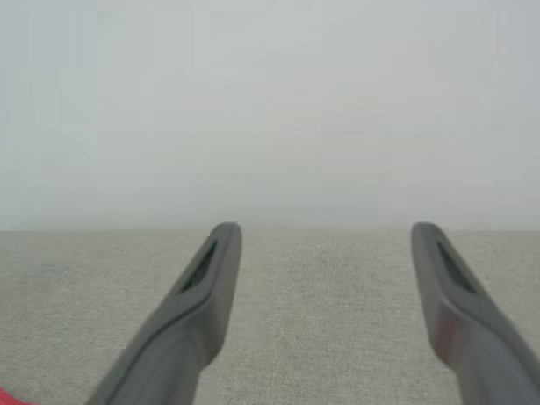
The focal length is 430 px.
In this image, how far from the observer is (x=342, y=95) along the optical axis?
1.955 feet

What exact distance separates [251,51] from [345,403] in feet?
1.571

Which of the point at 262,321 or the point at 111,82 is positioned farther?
the point at 111,82

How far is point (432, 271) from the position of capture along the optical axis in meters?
0.086

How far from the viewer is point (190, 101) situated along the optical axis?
665mm

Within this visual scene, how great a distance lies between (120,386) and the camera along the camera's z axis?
0.068 metres

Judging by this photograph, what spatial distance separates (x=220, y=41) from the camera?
0.611 m

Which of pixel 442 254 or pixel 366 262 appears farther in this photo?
pixel 366 262

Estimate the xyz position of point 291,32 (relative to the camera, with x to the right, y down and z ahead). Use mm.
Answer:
(29, -227, 578)

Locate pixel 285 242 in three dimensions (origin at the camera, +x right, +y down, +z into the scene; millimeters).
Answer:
(19, 46, 487)

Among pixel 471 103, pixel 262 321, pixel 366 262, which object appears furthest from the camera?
pixel 471 103

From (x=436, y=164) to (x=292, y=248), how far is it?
27.4 centimetres

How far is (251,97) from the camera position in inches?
25.03

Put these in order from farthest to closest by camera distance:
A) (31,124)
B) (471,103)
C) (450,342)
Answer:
(31,124), (471,103), (450,342)

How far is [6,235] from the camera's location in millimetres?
665

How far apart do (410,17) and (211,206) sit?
42.3 centimetres

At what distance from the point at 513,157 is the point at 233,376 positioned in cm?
48.2

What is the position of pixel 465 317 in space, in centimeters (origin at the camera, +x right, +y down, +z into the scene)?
(3.5, 2.1, 7.4)

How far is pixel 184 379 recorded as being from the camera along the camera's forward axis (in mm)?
75

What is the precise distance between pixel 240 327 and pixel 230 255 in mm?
280

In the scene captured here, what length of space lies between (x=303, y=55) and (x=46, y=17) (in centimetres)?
38.8

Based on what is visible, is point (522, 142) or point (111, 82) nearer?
point (522, 142)

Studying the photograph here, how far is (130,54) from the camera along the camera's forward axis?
25.91 inches
